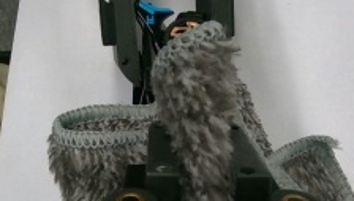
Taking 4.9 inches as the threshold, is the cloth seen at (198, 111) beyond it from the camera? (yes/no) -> no
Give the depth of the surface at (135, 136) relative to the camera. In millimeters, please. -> 93 millimeters
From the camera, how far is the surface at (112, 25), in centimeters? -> 14.4 centimeters
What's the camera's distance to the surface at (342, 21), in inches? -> 9.5 inches
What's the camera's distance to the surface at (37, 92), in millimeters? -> 193 millimeters
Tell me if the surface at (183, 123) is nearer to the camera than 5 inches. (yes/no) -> yes
